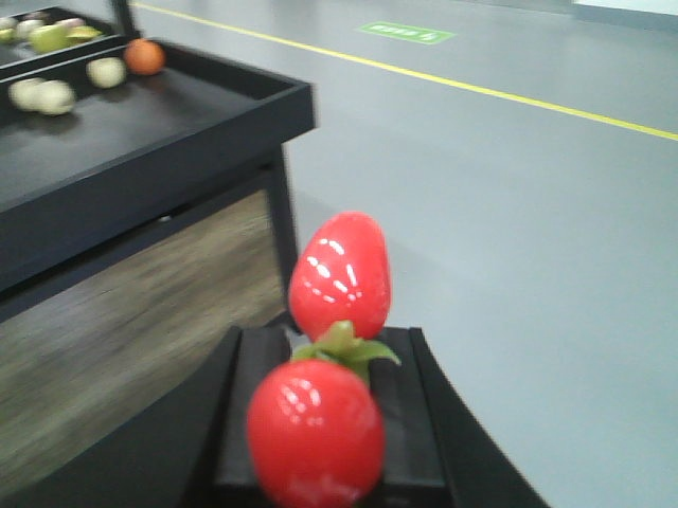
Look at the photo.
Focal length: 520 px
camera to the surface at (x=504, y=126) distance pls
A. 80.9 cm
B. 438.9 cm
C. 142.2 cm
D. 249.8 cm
D. 249.8 cm
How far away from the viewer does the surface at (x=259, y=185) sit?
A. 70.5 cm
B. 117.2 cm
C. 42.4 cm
B. 117.2 cm
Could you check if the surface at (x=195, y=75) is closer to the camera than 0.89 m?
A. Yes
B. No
B. No
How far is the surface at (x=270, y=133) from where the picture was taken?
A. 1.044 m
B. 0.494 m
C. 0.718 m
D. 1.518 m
A. 1.044 m
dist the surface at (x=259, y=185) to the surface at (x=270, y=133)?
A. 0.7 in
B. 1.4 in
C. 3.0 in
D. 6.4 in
D. 6.4 in
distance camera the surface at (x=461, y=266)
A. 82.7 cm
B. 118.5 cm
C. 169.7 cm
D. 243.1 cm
C. 169.7 cm
